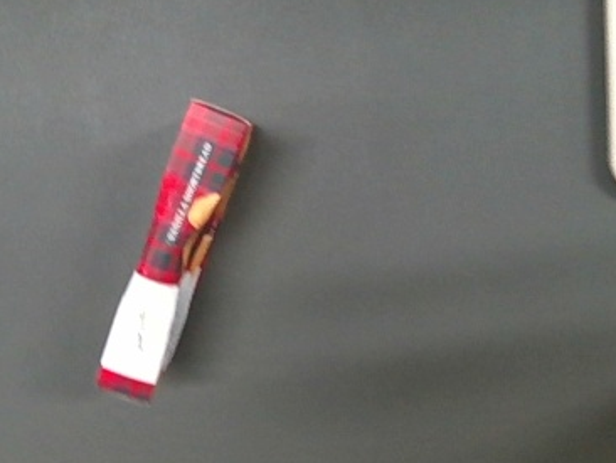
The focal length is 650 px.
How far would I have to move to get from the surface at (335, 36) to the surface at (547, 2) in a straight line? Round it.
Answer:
16 cm
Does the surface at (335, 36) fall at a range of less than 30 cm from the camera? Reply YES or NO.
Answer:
NO
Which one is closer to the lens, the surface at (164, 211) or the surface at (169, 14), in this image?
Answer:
The surface at (164, 211)
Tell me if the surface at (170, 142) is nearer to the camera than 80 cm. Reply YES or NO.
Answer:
YES
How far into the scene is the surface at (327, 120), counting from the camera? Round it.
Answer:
53 cm
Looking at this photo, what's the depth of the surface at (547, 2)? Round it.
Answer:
53 cm
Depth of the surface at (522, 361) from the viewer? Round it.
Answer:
56 cm
